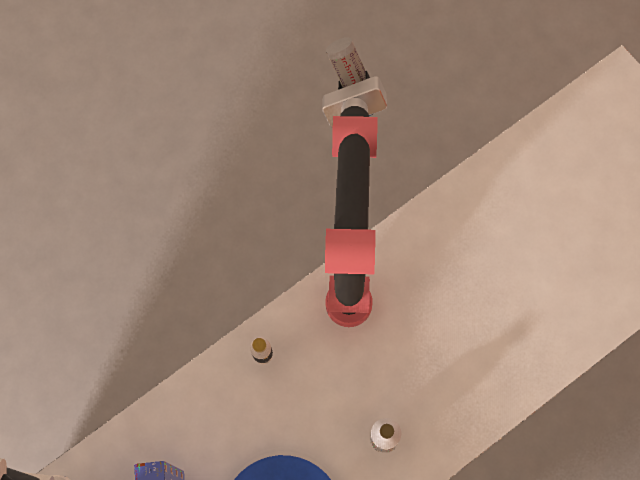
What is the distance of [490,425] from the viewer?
241.7cm

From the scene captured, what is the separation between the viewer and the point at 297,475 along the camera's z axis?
2386 millimetres

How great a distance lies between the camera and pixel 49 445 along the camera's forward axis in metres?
3.110

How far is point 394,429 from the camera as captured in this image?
2.292 metres

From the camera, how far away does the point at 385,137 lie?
334.4 centimetres

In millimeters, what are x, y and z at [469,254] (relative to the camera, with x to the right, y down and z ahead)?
(344, 33, 2524)

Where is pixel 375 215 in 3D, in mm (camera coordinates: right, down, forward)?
(166, -73, 3277)

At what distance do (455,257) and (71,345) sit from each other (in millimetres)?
1257

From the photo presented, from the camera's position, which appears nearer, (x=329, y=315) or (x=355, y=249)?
(x=355, y=249)

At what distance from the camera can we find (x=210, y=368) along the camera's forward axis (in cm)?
246.4

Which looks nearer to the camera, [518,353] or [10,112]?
[518,353]

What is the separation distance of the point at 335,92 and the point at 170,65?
1.248 m

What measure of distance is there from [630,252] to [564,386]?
351 millimetres

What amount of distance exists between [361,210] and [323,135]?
4.523 feet

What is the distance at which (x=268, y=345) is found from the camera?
238.3 centimetres

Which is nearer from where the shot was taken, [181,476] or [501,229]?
[181,476]

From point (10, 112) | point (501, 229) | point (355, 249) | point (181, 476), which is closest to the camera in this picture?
point (355, 249)

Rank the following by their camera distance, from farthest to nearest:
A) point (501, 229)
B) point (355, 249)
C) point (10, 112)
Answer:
point (10, 112), point (501, 229), point (355, 249)

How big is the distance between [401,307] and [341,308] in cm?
18.6

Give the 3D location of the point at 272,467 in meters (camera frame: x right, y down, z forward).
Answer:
(-0.103, 0.495, 2.388)

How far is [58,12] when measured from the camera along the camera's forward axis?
11.424ft

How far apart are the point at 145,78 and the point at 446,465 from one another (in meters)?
1.642

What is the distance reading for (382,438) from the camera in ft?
7.496
